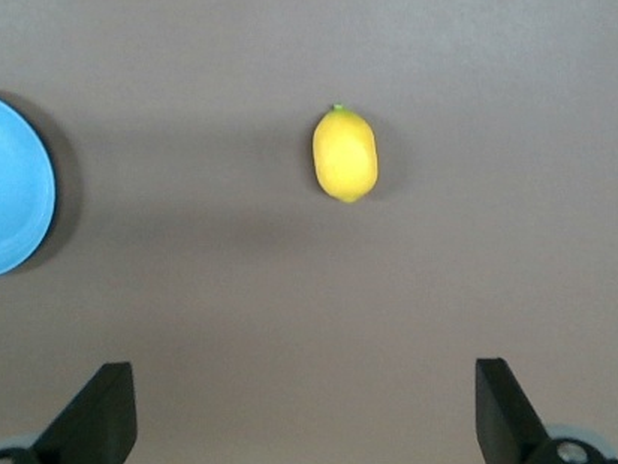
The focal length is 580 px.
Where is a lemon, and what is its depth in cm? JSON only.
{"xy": [343, 145], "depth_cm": 52.2}
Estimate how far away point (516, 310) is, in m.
0.606
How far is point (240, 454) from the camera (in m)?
0.640
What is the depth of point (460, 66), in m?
0.567
